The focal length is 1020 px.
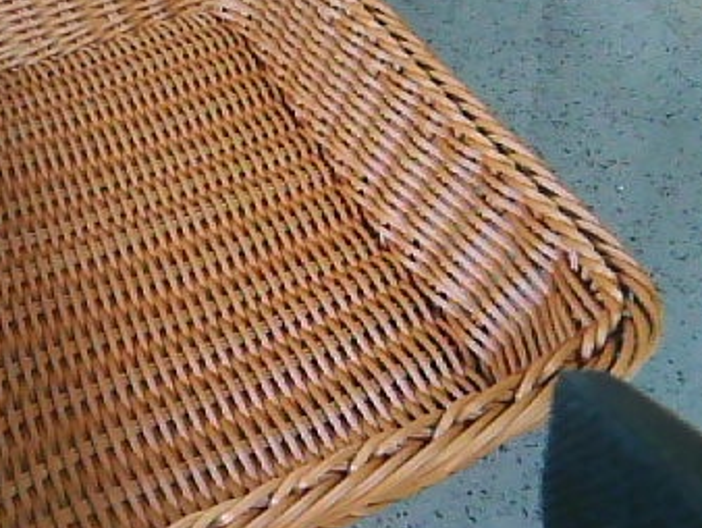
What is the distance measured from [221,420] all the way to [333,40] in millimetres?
168

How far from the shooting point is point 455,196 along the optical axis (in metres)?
0.352

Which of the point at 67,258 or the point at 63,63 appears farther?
the point at 63,63

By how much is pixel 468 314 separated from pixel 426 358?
0.021 m

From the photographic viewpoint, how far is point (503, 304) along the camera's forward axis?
0.333 m

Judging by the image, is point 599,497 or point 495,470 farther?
point 495,470

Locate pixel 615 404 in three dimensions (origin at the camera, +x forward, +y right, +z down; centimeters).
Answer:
(9.9, 2.5, 1.3)

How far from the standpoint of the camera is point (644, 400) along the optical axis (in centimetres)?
10.0

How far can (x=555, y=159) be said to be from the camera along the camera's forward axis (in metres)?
0.420

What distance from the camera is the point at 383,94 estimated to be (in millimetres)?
386

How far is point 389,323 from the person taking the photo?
355 mm

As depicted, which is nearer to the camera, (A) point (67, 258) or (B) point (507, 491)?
(B) point (507, 491)

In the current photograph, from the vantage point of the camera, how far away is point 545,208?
0.315 metres

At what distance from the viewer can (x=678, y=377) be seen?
13.69 inches

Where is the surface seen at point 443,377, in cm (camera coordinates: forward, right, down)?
(33.8, 3.0, 3.6)

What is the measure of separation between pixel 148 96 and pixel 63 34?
0.066m

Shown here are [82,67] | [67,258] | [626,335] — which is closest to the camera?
[626,335]

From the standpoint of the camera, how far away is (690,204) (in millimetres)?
397

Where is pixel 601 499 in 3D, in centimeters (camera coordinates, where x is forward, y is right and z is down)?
(9.9, 2.3, 2.2)

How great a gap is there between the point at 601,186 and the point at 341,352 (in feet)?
0.432

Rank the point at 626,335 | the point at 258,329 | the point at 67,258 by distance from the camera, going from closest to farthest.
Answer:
the point at 626,335
the point at 258,329
the point at 67,258

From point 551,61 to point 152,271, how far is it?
21.1cm

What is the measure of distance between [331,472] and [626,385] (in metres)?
0.161
